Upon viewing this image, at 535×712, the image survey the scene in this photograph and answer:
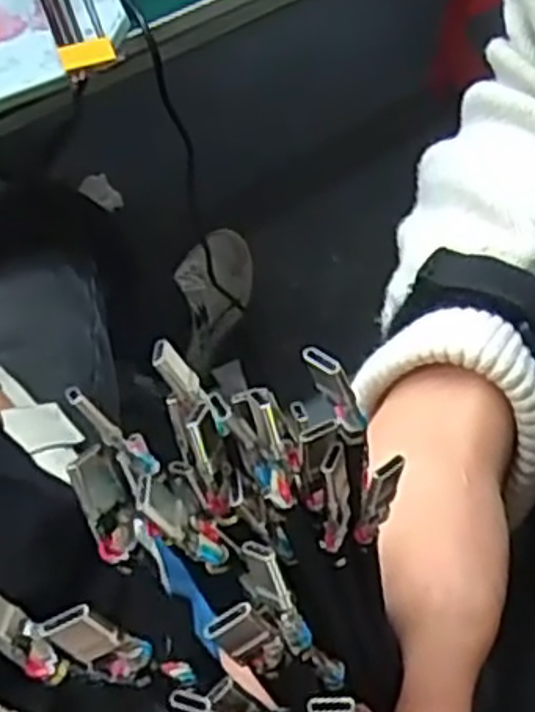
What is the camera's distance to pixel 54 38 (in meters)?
0.716

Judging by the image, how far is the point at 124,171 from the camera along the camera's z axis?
1.581m

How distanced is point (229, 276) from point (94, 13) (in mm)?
685

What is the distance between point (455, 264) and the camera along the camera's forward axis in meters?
0.268

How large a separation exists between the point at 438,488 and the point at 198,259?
122.2cm

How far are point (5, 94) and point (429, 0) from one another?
847 millimetres

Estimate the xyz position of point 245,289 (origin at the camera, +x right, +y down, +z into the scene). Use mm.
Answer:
(-29, -102, 1365)

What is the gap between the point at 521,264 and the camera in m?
0.271

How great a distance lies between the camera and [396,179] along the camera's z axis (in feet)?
4.820

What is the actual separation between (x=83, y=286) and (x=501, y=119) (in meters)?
0.625

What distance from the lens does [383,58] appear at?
144.4 centimetres

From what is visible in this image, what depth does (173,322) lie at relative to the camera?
1.373 meters

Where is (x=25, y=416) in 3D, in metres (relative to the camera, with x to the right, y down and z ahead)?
(-0.158, 0.038, 0.645)

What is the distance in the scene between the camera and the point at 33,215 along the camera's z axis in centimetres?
158.5

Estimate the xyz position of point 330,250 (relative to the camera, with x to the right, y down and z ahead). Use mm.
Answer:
(106, -178, 1494)

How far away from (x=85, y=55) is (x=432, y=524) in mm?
575

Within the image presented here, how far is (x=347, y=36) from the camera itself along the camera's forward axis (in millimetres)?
1355
